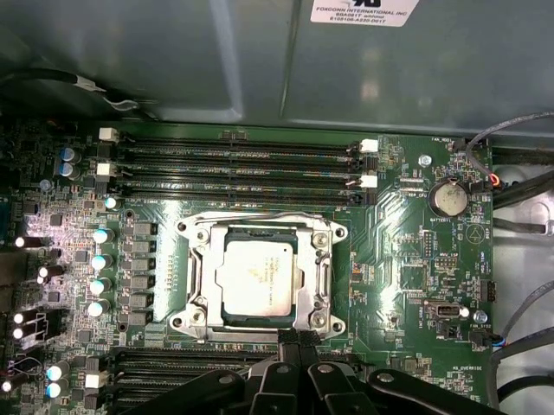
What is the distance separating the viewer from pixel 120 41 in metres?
0.131

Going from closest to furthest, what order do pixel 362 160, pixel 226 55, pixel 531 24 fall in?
1. pixel 531 24
2. pixel 226 55
3. pixel 362 160

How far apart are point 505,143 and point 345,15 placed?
17.8cm

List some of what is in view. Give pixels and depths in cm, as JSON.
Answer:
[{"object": "cpu cover", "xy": [325, 271], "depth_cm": 19.8}]

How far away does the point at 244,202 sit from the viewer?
0.205 meters

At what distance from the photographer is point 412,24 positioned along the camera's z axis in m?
0.109

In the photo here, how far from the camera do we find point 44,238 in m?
0.200

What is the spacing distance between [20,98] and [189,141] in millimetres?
84

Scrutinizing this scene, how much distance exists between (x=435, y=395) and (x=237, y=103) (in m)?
0.155

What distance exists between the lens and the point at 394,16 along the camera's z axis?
0.105 metres

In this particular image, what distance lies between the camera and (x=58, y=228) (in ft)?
0.659

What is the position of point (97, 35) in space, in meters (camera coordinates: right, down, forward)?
(-0.068, -0.067, 0.127)

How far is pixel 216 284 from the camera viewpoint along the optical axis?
0.640 feet

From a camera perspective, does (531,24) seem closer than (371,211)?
Yes

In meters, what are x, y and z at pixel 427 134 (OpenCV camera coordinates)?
(0.094, -0.049, 0.213)

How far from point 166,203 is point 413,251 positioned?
152 millimetres

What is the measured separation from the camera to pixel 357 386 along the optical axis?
0.103 metres
